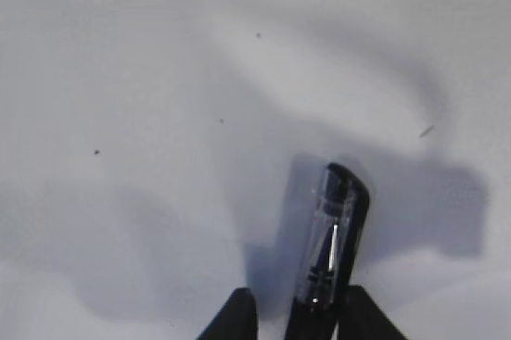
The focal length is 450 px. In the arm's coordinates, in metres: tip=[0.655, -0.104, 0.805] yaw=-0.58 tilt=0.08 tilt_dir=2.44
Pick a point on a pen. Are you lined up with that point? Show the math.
Pen: at (343, 199)
Going straight down, the gripper lands at: (294, 300)
Error right in the image ≈ 0.011 m
Error up in the image ≈ 0.030 m
Image right, in the arm's axes = (cos(yaw), sin(yaw)) = (cos(-0.58), sin(-0.58)) = (0.836, -0.548)
Image up, in the arm's axes = (-sin(yaw), cos(yaw)) = (0.548, 0.836)
Move = error right * image right + error up * image up = 0.011 * (0.836, -0.548) + 0.030 * (0.548, 0.836) = (0.026, 0.019) m
Goal = tip + move = (0.655, -0.104) + (0.026, 0.019) = (0.681, -0.085) m
Length of the move = sqrt(0.026^2 + 0.019^2) = 0.032 m
Lined up (within 0.02 m)? 0.032 >= 0.02, so no
